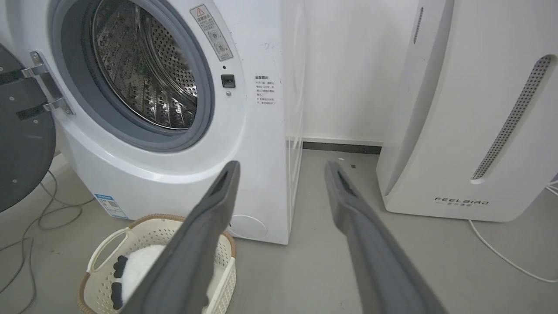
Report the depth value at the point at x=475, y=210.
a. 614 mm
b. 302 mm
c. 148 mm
a
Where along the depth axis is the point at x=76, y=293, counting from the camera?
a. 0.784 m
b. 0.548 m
b
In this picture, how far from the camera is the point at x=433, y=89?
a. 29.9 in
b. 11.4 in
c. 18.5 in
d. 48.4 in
c
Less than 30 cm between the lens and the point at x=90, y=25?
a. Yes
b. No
b
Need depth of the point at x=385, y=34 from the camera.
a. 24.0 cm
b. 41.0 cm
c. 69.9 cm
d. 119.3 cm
c
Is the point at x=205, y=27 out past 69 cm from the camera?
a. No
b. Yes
a
